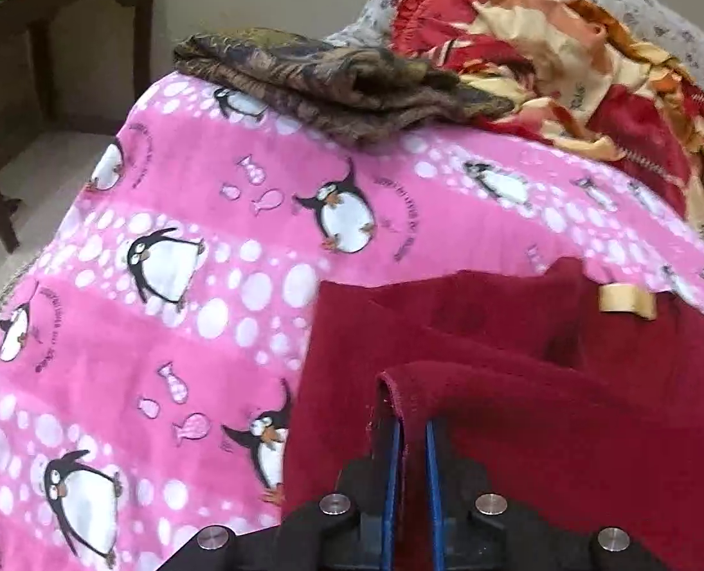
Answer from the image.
The camera is separated from point x=634, y=121 by 21 in.
The depth gap between point x=506, y=528 and the farther point x=501, y=186 is 8 in.
Point x=351, y=237 has a depth from the camera of 9 in.
Point x=634, y=121 and the pink penguin blanket at x=157, y=305 are 29 in apart.
The distance from the camera to the pink penguin blanket at x=157, y=305 comes out to 8 in.
